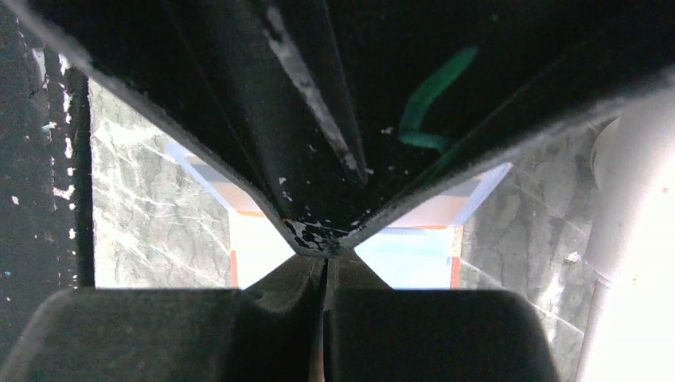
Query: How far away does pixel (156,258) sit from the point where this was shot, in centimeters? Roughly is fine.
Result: 17 cm, roughly.
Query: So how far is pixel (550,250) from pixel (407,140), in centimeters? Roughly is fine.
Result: My estimate is 13 cm.
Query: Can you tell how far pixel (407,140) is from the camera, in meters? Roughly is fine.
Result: It's 0.05 m away.
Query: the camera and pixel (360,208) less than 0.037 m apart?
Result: no
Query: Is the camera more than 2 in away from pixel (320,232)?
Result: yes
